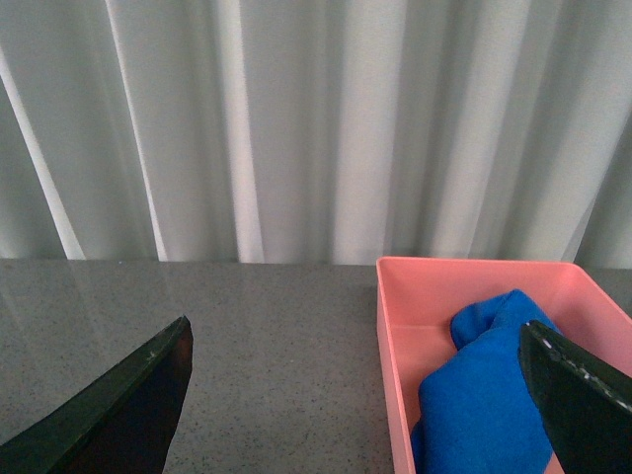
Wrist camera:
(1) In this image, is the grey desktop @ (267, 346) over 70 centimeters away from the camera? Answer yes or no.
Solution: no
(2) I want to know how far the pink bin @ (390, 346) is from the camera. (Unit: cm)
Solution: 36.1
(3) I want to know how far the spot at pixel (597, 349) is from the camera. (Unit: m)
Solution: 0.435
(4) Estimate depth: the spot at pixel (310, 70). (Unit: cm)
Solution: 54.0
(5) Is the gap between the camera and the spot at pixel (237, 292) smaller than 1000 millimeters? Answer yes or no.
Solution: yes
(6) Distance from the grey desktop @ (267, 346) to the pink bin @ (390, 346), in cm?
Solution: 20.0
